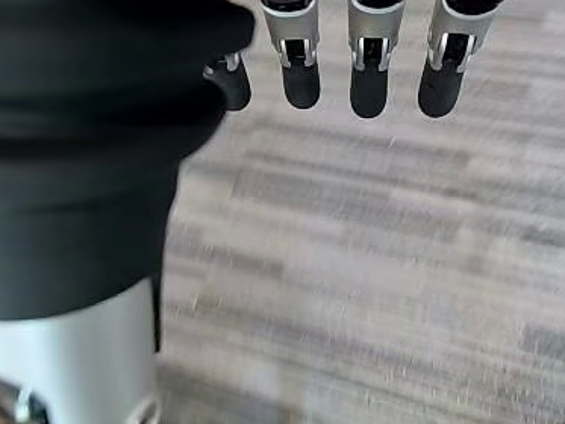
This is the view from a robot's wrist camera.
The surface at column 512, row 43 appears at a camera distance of 0.574 metres.
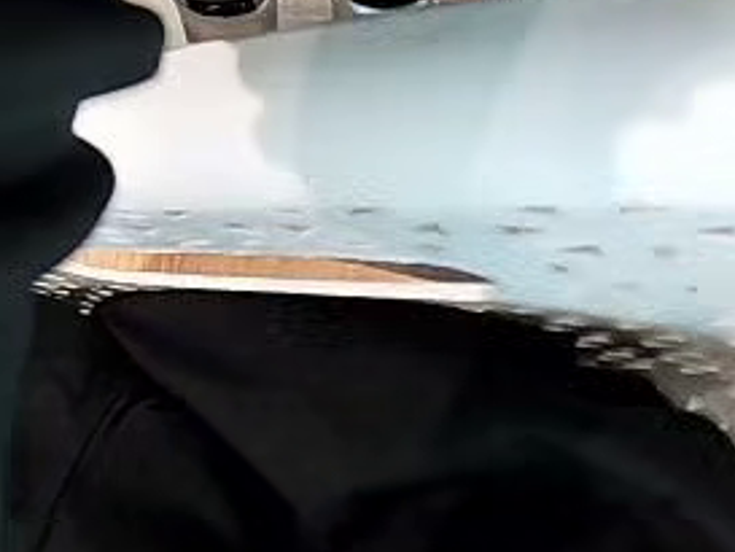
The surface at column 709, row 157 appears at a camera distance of 0.080 metres.
